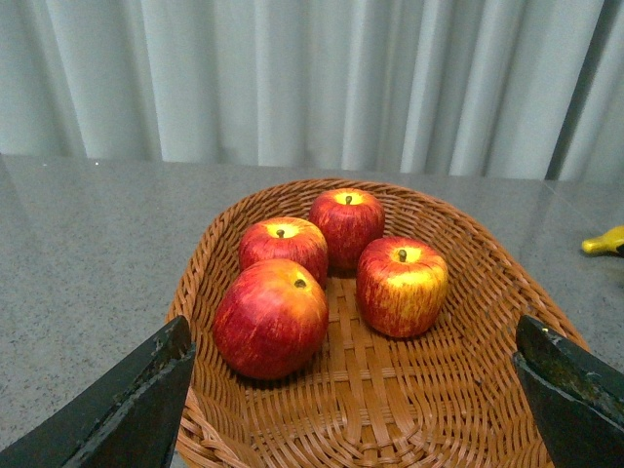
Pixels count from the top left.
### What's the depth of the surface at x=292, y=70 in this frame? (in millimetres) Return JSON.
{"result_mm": 594}

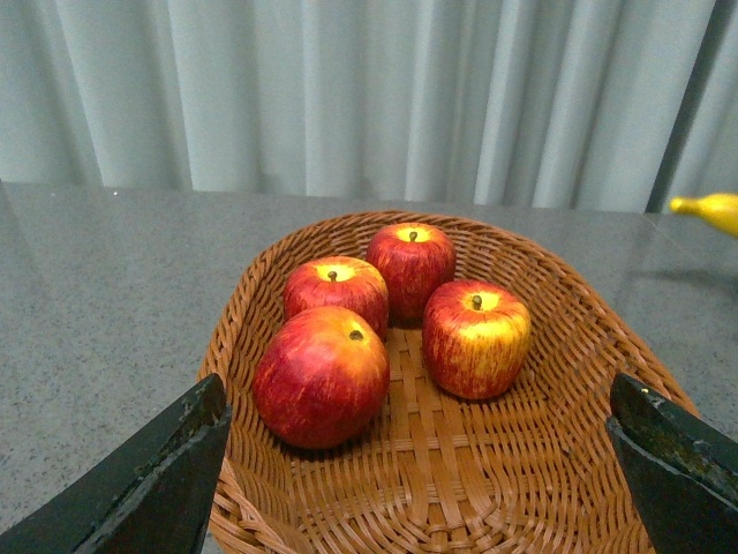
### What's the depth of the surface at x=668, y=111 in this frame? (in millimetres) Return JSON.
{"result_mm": 582}

